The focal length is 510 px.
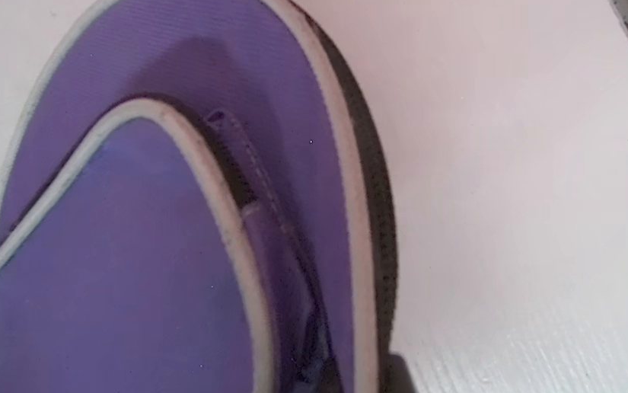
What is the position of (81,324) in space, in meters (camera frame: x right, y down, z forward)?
(-0.071, 0.034, 0.175)

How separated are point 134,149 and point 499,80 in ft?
0.48

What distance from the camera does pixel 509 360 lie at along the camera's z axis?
0.21m

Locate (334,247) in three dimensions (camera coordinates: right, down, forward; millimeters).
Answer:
(4, 8, 100)

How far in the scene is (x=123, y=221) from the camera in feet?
0.52

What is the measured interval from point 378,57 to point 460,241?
0.261 feet

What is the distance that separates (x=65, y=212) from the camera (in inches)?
6.98

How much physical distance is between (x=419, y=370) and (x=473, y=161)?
82 mm

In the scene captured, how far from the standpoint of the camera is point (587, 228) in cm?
20.9

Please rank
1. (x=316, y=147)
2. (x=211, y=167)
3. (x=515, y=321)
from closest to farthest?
(x=316, y=147) < (x=211, y=167) < (x=515, y=321)

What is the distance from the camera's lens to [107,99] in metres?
0.17

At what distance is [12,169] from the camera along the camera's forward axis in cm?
20.3

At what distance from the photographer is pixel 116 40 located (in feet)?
0.52

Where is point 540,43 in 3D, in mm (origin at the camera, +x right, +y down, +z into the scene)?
(98, -61, 205)

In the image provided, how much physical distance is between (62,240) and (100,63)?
0.06 m

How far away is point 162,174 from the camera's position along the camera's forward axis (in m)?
0.14

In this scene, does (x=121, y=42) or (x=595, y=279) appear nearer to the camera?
(x=121, y=42)

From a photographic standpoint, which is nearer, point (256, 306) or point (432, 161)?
point (256, 306)

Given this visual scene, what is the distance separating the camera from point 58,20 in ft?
0.75

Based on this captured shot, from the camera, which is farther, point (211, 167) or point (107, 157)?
point (107, 157)

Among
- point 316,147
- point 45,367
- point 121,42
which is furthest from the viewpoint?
point 45,367

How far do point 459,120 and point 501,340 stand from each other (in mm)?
85

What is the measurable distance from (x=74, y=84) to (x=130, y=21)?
3.5 centimetres
